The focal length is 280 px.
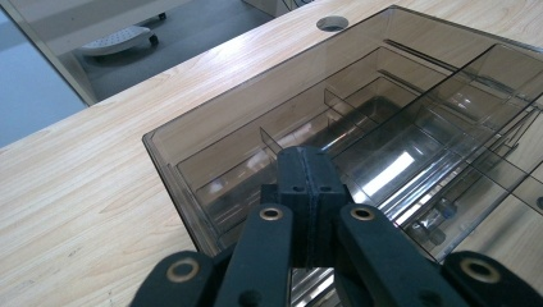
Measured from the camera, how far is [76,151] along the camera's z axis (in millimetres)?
323

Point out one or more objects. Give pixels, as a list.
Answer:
- smoky clear box (357, 128)

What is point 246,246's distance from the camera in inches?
2.39

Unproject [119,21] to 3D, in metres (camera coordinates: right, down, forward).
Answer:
(-0.647, -0.564, 1.172)

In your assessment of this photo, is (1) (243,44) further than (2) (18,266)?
Yes

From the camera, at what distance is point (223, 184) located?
0.780 ft

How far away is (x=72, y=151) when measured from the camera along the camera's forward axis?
324 mm

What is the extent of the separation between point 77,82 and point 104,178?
44.76 inches

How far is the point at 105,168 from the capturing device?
29.9 cm

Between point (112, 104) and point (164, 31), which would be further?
point (164, 31)

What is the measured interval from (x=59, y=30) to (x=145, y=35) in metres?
0.581

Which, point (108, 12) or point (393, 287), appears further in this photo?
point (108, 12)

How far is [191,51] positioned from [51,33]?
637 mm

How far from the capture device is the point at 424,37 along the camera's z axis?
225 millimetres

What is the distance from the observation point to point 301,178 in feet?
0.295

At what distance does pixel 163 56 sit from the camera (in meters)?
1.552

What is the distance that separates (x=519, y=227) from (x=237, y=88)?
23.3 cm

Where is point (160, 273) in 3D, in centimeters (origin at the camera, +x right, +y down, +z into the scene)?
(-2.2, 2.4, 5.5)
